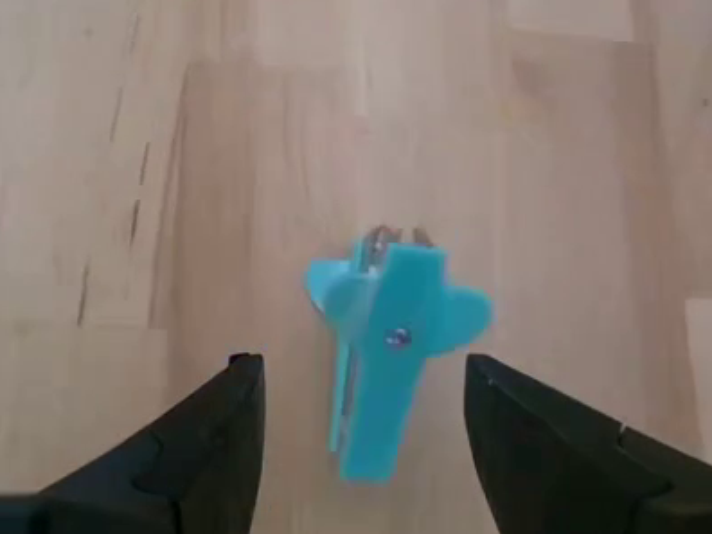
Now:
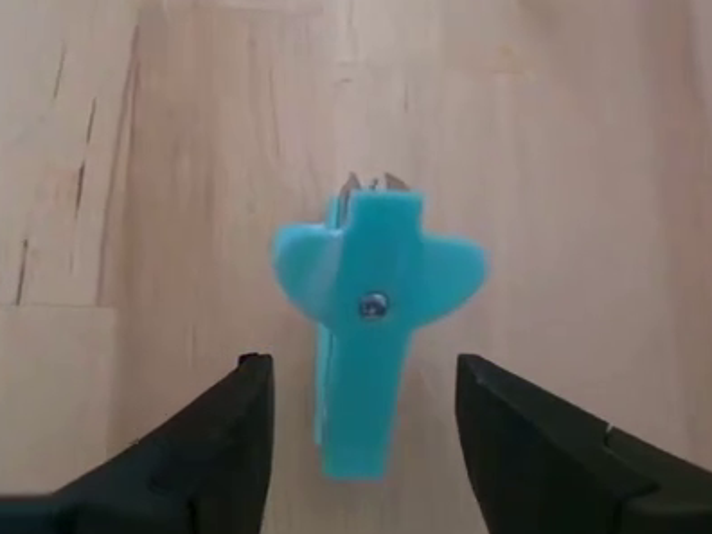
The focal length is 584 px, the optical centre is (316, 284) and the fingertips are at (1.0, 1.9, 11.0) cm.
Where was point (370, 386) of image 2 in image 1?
[393, 398]
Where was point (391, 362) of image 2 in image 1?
[408, 381]
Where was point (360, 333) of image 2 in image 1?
[384, 358]
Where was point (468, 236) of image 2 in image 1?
[479, 285]
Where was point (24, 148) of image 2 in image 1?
[84, 187]
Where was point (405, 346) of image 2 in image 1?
[422, 368]
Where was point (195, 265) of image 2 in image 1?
[234, 291]
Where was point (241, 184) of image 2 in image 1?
[275, 221]
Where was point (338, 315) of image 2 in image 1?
[367, 343]
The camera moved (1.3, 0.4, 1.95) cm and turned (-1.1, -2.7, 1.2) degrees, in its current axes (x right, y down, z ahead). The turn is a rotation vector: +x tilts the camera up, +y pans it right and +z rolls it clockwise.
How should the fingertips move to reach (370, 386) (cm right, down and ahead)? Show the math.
In image 1: (393, 398)
Lens distortion: small
Without the rotation = (393, 398) rotated by (1.1, 2.7, -1.2) degrees = (423, 385)
Parallax in x = 423 - 370 = 53 px
Pixels from centre = 423 - 316 = 107 px
Depth = (focal length · move right - pixels from centre · move ahead) / parallax = (584 · 1.3 - 107 · 1.95) / 53 = (759.2 - 208.65) / 53 = 550.55 / 53 = 10.4 cm
Right of the camera = (x - centre x) · depth / focal length = (370 - 316) · 10.4 / 584 = 1.0 cm
Down from the camera = (y - centre y) · depth / focal length = (386 - 284) · 10.4 / 584 = 1.8 cm
Offset = (right, down, depth) - fingertips = (1.0, 1.8, 10.4) - (1.0, 1.9, 11.0) = (0.0, -0.1, -0.6) cm
Between the fingers? yes
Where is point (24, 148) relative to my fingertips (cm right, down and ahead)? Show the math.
In image 1: (84, 187)
Lens distortion: small
Without the rotation = (84, 187) rotated by (1.1, 2.7, -1.2) degrees = (113, 182)
Parallax in x = 113 - 24 = 89 px
Pixels from centre = 113 - 316 = -203 px
Depth = (focal length · move right - pixels from centre · move ahead) / parallax = (584 · 1.3 - (-203) · 1.95) / 89 = (759.2 - (-395.85)) / 89 = 1155.05 / 89 = 13.0 cm
Right of the camera = (x - centre x) · depth / focal length = (24 - 316) · 13.0 / 584 = -6.5 cm
Down from the camera = (y - centre y) · depth / focal length = (148 - 284) · 13.0 / 584 = -3.0 cm
Offset = (right, down, depth) - fingertips = (-6.5, -3.0, 13.0) - (1.0, 1.9, 11.0) = (-7.5, -4.9, 2.0) cm
Between the fingers? no
